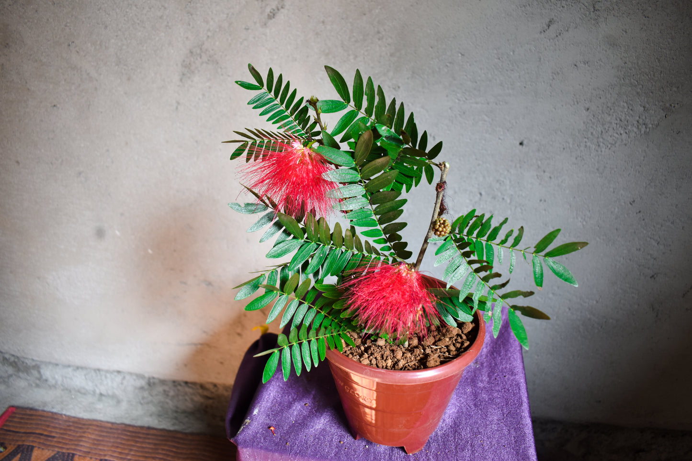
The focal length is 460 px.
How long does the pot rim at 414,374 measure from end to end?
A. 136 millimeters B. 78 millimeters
A. 136 millimeters
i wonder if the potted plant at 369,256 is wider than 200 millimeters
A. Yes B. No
A. Yes
